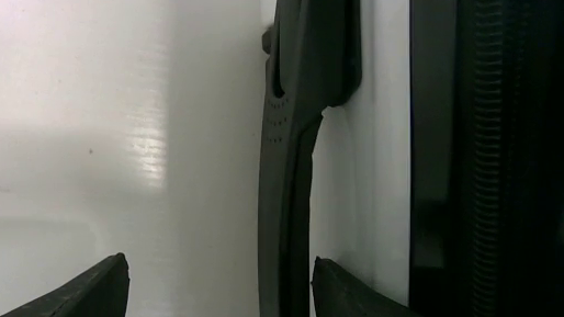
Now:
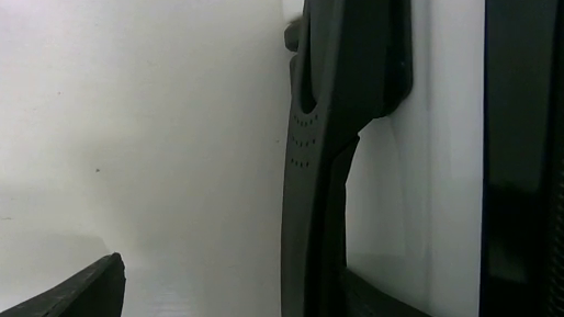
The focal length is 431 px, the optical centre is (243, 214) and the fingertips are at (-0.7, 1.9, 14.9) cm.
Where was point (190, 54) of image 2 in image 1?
[179, 54]
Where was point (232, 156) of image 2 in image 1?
[214, 147]
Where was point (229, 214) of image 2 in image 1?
[211, 198]
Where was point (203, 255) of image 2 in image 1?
[186, 235]
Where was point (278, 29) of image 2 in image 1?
[257, 34]
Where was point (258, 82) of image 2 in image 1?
[238, 81]
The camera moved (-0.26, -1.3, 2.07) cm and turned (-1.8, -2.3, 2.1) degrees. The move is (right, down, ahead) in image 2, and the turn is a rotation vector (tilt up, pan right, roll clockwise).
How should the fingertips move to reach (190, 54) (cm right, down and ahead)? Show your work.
In image 1: (179, 54)
Lens distortion: small
With the camera's turn undone = (179, 54) rotated by (1.8, 2.3, -2.1) degrees = (190, 41)
Shift in y = 41 - 54 = -13 px
Pixels from centre = 41 - 214 = -173 px
Depth = (focal length * move down - pixels from centre * move ahead) / shift = (431 * (-1.3) - (-173) * 2.07) / (-13) = (-560.3 - (-358.11)) / (-13) = -202.19 / (-13) = 15.6 cm
Right of the camera = (x - centre x) * depth / focal length = (190 - 243) * 15.6 / 431 = -1.9 cm
Down from the camera = (y - centre y) * depth / focal length = (54 - 214) * 15.6 / 431 = -5.8 cm
From the fingertips = (right, down, depth) - fingertips = (-1.9, -5.8, 15.6) - (-0.7, 1.9, 14.9) = (-1.2, -7.7, 0.7) cm
Between the fingers? no
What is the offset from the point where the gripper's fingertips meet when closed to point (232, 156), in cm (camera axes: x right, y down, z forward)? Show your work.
In image 1: (214, 147)
Lens distortion: small
With the camera's turn undone = (214, 147) rotated by (1.8, 2.3, -2.1) degrees = (229, 134)
Shift in y = 134 - 156 = -22 px
Pixels from centre = 134 - 214 = -80 px
Depth = (focal length * move down - pixels from centre * move ahead) / shift = (431 * (-1.3) - (-80) * 2.07) / (-22) = (-560.3 - (-165.6)) / (-22) = -394.7 / (-22) = 17.9 cm
Right of the camera = (x - centre x) * depth / focal length = (232 - 243) * 17.9 / 431 = -0.5 cm
Down from the camera = (y - centre y) * depth / focal length = (156 - 214) * 17.9 / 431 = -2.4 cm
From the fingertips = (right, down, depth) - fingertips = (-0.5, -2.4, 17.9) - (-0.7, 1.9, 14.9) = (0.2, -4.3, 3.0) cm
Between the fingers? no
